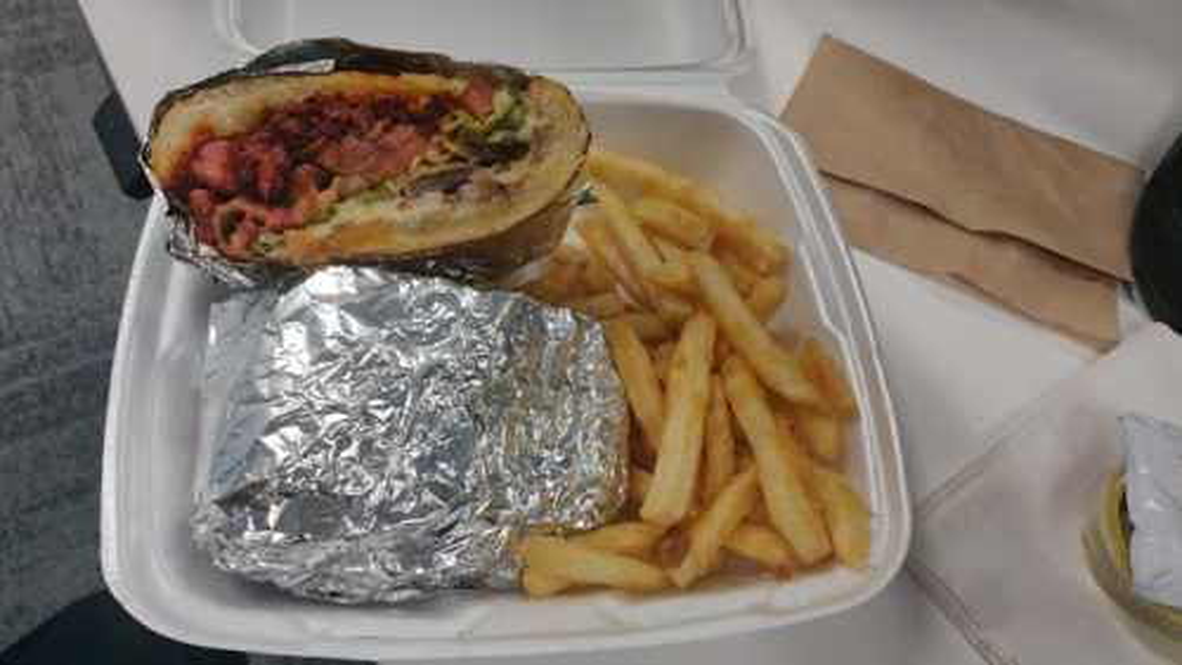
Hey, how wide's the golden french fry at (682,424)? 12 mm
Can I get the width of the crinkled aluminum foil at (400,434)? 120 mm
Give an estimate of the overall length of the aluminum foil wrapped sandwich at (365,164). 130 mm
